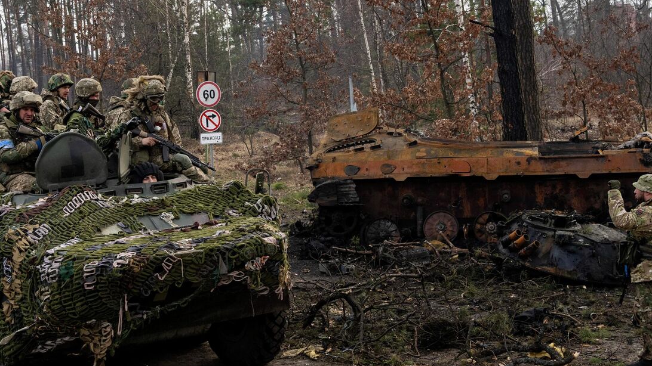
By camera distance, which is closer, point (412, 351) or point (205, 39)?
point (412, 351)

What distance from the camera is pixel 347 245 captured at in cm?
1484

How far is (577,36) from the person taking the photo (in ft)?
134

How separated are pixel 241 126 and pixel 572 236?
2482cm

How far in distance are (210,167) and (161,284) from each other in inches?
109

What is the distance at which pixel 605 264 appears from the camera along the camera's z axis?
449 inches

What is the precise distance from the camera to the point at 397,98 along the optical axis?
20603mm

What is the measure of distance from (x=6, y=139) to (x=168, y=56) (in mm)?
23513

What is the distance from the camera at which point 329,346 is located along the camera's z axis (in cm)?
892

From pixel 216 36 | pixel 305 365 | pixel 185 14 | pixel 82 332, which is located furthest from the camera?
pixel 216 36

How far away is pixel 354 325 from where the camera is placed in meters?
9.25

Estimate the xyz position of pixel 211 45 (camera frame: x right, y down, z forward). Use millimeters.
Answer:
(-4085, -4917, 34539)

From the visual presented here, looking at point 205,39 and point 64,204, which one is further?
point 205,39

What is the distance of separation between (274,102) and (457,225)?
62.1ft

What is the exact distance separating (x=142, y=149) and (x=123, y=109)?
0.92 m

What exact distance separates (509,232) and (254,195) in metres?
5.37

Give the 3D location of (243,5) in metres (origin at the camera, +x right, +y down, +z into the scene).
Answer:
(-3.15, -6.82, 37.14)

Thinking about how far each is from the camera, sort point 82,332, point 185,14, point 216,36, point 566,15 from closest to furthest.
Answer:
point 82,332 < point 185,14 < point 216,36 < point 566,15

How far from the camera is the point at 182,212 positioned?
734 centimetres

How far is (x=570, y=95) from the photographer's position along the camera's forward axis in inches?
847

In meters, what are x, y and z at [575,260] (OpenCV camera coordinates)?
(2.87, 0.90, 11.50)

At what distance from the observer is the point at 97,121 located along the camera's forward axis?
9714 mm
